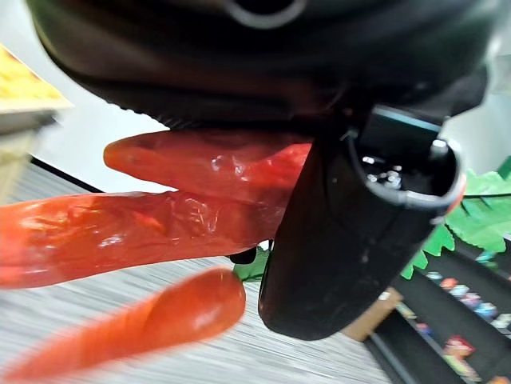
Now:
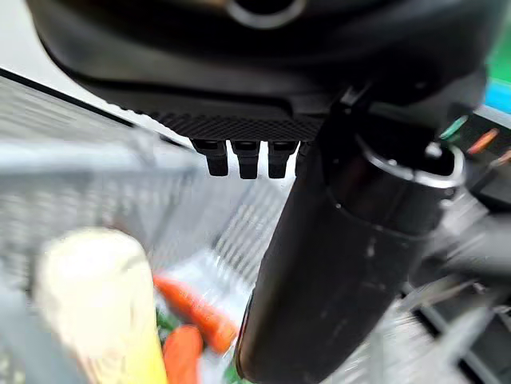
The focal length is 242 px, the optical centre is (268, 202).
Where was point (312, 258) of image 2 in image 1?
on the gripper
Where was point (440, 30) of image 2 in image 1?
on the gripper
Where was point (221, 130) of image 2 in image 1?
on the gripper
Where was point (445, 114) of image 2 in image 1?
on the gripper
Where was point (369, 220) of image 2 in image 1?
on the gripper
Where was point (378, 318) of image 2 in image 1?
on the gripper
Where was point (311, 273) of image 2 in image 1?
on the gripper
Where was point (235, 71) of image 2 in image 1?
on the gripper
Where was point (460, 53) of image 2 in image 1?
on the gripper
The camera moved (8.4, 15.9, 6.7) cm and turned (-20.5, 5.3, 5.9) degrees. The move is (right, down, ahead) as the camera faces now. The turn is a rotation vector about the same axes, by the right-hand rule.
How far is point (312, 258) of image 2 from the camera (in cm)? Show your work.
Same point in image 1: it moves with the camera, so can't triangulate
Depth by eye ≈ 6.6 cm
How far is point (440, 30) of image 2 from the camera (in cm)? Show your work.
Same point in image 1: it moves with the camera, so can't triangulate
Depth by eye ≈ 3.9 cm
